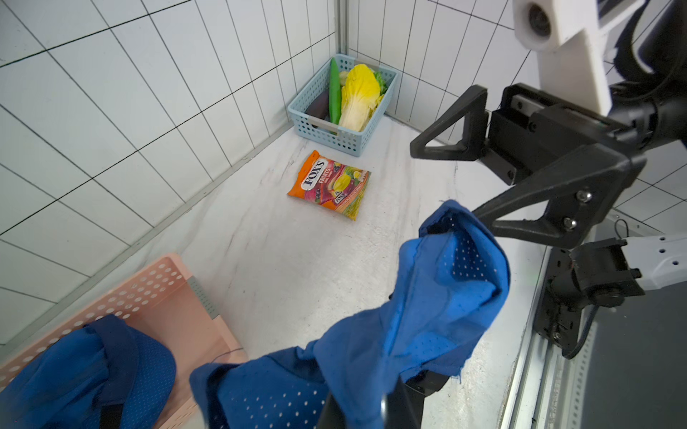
Looking at pixel (x=581, y=76) and pixel (x=297, y=127), what sits nearer the lens is pixel (x=581, y=76).
The depth of pixel (x=437, y=83) is sixty-six centimetres.
Looking at pixel (x=597, y=77) and pixel (x=360, y=179), the camera sits closer to pixel (x=597, y=77).
The segment joining pixel (x=360, y=179) and pixel (x=594, y=72) has a length of forty-five centimetres.
Between pixel (x=594, y=72) and pixel (x=216, y=71), the object deeper in the scene is pixel (x=216, y=71).
The vector from pixel (x=437, y=83) to pixel (x=581, y=76) has a length of fifty-nine centimetres.
Taking depth into account, pixel (x=216, y=71) and pixel (x=297, y=127) are twenty centimetres apart.
